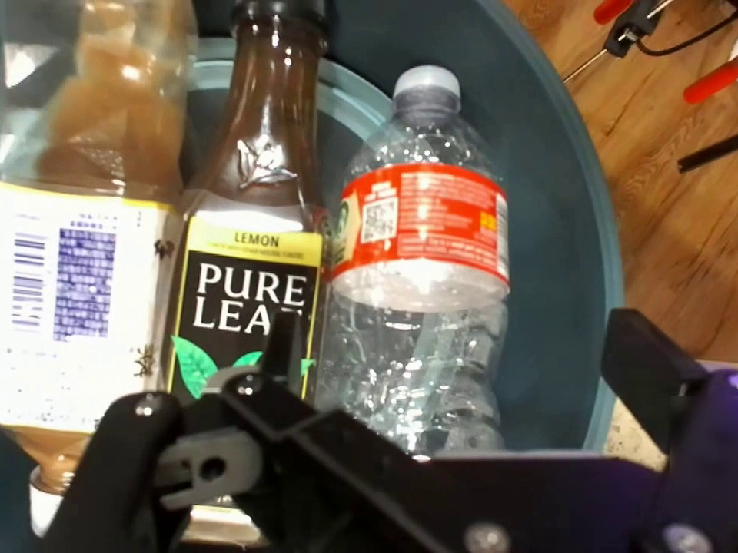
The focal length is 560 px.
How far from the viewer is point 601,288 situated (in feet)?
0.69

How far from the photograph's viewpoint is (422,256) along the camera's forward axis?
19.2 centimetres

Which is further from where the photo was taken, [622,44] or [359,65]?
[622,44]

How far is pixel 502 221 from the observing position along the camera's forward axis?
0.691 ft

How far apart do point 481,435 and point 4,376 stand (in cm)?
16.9

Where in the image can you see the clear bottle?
(421,231)

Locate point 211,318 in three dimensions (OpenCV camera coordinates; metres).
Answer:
(-0.058, 0.015, 0.206)

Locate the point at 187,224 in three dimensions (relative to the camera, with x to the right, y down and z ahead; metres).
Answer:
(-0.068, -0.019, 0.208)

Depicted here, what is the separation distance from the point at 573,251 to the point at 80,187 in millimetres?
184

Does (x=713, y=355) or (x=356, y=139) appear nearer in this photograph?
(x=356, y=139)

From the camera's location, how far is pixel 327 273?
0.21 metres

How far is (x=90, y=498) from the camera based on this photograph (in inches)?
3.27

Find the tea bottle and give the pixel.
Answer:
(248, 299)

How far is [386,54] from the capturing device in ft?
0.81

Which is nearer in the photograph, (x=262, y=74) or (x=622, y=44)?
(x=262, y=74)

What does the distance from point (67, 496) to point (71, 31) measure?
0.18 meters

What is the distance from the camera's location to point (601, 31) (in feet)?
4.41

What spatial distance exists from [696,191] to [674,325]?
0.33 meters

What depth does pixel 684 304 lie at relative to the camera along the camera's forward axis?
1308 mm
